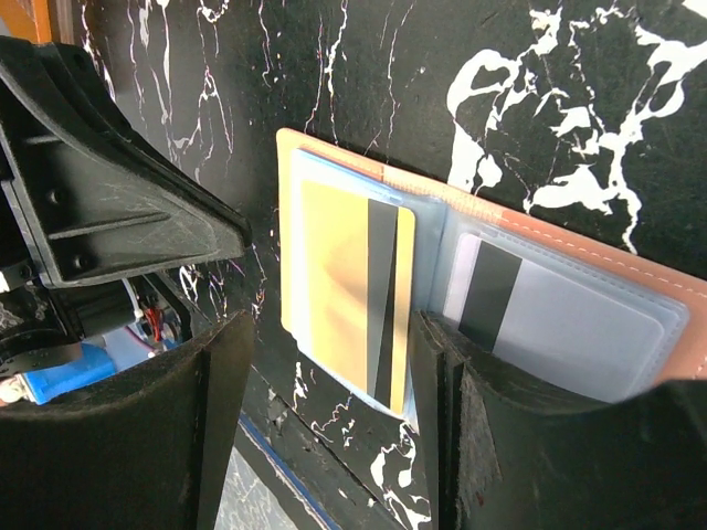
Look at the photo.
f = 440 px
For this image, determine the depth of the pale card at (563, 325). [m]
0.113 metres
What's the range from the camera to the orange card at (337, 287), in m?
0.172 metres
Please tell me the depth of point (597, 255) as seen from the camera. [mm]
106 millimetres
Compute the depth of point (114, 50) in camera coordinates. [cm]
28.3 centimetres
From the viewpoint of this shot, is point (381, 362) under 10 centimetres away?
no
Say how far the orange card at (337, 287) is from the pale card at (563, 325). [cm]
8.6 centimetres
